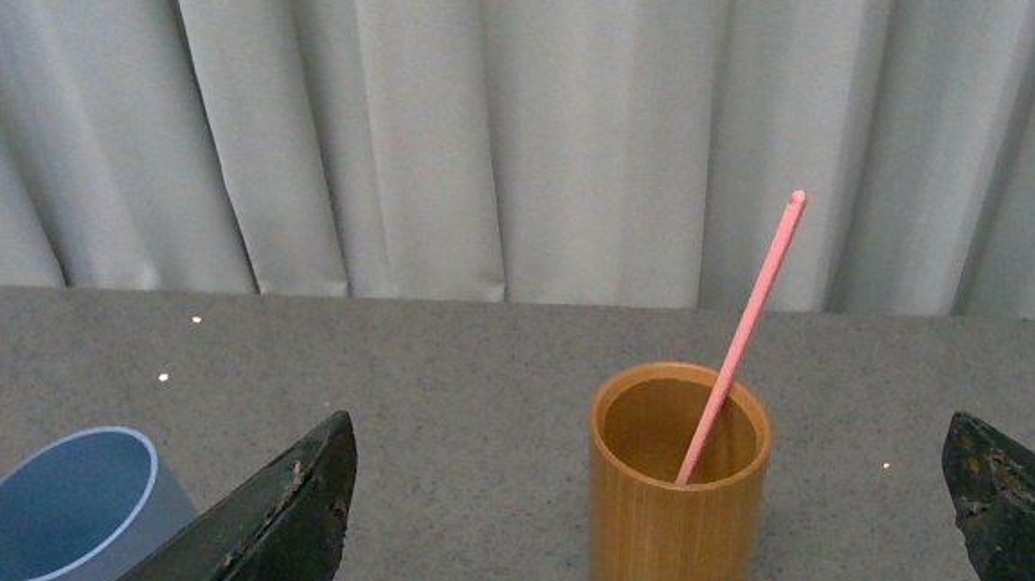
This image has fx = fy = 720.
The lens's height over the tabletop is 35.3 cm.
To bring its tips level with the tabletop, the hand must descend 28.2 cm.
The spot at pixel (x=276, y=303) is 0.0 cm above the tabletop.
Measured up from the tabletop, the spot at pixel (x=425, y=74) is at 20.7 cm.
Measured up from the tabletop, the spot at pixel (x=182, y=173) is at 12.1 cm.
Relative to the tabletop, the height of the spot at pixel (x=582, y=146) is 14.5 cm.
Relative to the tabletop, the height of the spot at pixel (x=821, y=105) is 17.9 cm.
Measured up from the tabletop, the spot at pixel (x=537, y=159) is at 12.8 cm.
